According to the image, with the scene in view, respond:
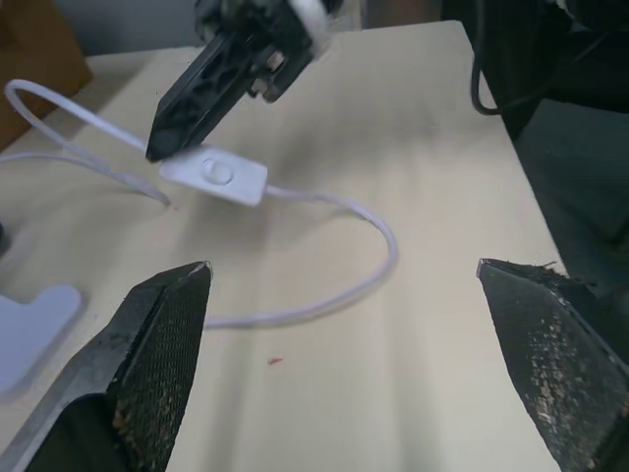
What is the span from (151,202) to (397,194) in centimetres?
20.2

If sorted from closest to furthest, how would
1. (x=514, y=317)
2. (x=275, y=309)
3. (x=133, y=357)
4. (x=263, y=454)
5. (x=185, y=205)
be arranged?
(x=133, y=357), (x=514, y=317), (x=263, y=454), (x=275, y=309), (x=185, y=205)

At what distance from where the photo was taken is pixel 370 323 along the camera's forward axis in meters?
0.219

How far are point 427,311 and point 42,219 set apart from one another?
32.3 cm

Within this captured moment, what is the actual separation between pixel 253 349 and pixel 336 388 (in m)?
0.052

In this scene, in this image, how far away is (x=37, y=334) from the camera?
0.744 ft

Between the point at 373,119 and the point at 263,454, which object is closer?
the point at 263,454

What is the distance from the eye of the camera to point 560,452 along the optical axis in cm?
6.9

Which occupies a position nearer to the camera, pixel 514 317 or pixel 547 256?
pixel 514 317

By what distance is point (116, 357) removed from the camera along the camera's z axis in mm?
61

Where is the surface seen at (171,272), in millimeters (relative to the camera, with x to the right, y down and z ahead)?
(-33, 8, 88)

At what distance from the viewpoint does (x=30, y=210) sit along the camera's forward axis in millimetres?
342

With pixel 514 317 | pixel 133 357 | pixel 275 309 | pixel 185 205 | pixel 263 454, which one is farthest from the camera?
pixel 185 205

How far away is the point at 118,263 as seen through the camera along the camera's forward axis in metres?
0.280

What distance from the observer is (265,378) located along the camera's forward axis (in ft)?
0.668

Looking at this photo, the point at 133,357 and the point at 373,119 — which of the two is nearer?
the point at 133,357

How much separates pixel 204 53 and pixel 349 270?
0.149 metres

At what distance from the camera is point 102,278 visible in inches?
10.67

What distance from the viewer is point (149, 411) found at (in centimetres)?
6.5

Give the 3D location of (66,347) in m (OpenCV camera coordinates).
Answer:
(-0.151, 0.067, 0.233)

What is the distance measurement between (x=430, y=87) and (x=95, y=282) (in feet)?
1.175

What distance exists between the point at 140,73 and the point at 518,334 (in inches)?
23.78

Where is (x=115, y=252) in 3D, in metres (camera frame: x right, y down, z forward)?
(-0.149, 0.011, 0.289)
